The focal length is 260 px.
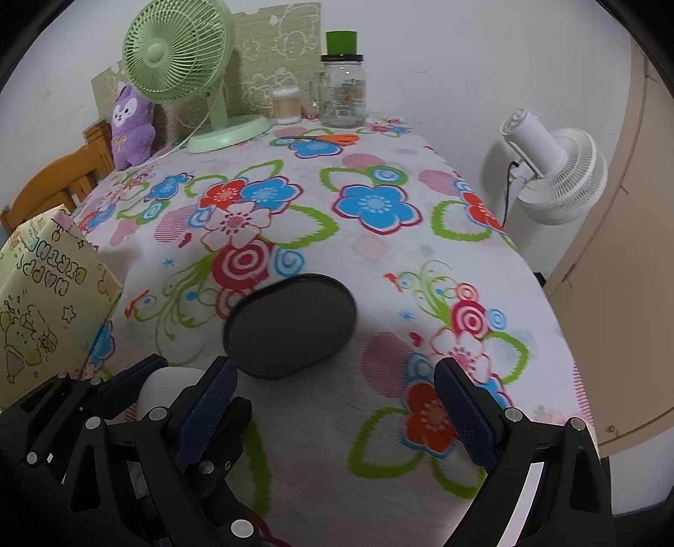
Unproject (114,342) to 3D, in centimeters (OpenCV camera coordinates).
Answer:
(-16.5, 4.1, 13.9)

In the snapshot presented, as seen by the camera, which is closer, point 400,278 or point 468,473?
point 468,473

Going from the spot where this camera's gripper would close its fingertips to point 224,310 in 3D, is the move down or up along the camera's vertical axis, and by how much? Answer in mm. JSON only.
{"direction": "up", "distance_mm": 22}

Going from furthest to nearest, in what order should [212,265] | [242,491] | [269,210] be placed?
[269,210] → [212,265] → [242,491]

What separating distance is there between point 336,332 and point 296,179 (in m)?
0.20

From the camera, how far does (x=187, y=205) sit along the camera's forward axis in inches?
9.61

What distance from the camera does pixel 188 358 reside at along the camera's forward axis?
0.14 metres

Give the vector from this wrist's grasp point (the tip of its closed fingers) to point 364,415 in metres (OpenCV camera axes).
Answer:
(0.014, 0.026, -0.013)

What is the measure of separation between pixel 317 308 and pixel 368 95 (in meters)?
0.54

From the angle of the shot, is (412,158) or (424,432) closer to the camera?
(424,432)

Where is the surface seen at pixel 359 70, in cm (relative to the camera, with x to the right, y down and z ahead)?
(4.0, -35.9, 31.4)

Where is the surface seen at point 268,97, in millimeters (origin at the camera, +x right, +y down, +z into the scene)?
(-145, -417, 440)

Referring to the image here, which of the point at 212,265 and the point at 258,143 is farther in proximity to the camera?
the point at 258,143

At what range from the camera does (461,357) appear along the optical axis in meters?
0.13

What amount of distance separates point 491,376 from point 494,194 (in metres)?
0.75

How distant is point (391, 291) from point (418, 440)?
0.09m

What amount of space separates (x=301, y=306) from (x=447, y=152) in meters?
0.64

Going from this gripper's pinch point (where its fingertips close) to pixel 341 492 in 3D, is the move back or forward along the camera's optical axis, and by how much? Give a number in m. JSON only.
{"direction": "back", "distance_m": 0.038}

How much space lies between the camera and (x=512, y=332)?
140 mm

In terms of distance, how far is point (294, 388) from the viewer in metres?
0.13

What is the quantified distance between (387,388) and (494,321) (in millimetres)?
86

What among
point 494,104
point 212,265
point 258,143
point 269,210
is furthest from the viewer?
point 494,104

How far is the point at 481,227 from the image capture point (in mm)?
209

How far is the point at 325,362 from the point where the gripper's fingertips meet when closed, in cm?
0.9

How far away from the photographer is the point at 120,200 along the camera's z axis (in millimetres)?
289

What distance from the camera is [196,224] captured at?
8.65 inches

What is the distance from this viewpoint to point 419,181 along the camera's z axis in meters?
0.26
